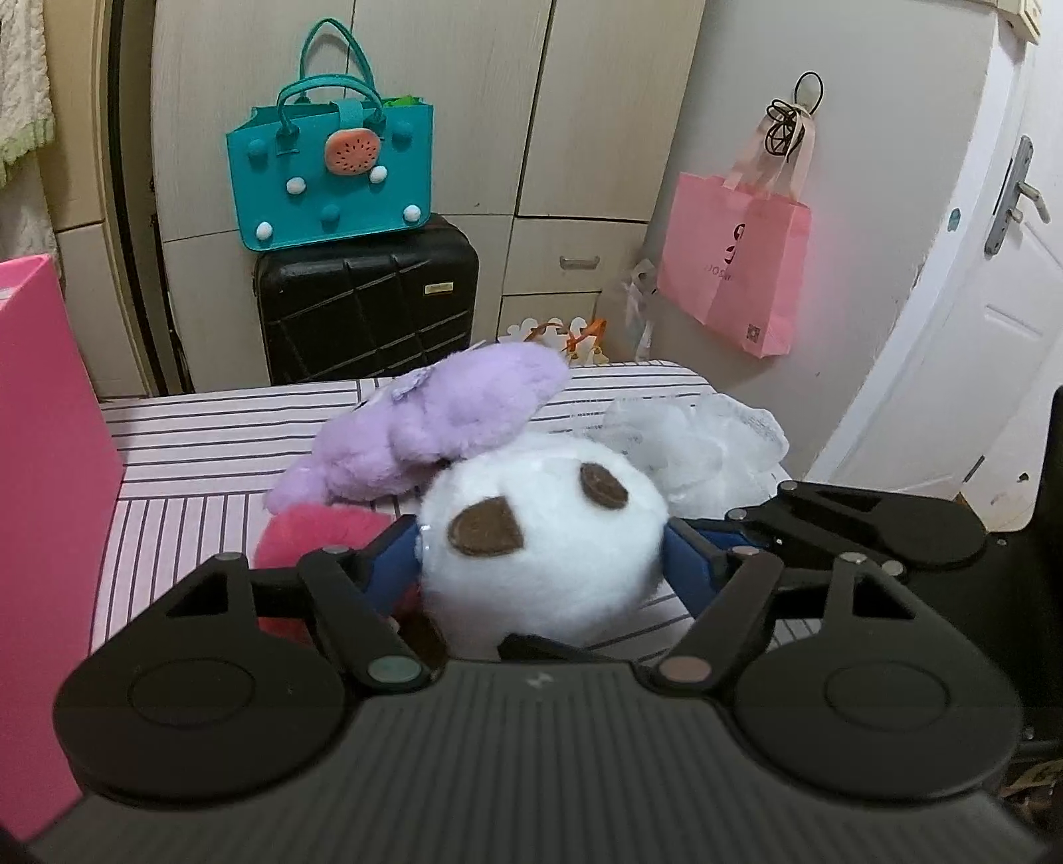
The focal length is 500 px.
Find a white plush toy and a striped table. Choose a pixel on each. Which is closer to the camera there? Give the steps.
White plush toy: pixel (541, 532), depth: about 12.9 cm
Striped table: pixel (199, 452), depth: about 19.3 cm
Compare the depths: 12.9 < 19.3
Closer: white plush toy
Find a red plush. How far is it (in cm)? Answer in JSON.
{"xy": [312, 532], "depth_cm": 13.7}
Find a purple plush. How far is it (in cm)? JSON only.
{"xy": [432, 425], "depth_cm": 15.2}
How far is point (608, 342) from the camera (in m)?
1.161
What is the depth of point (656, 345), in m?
1.103
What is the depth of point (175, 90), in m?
0.506
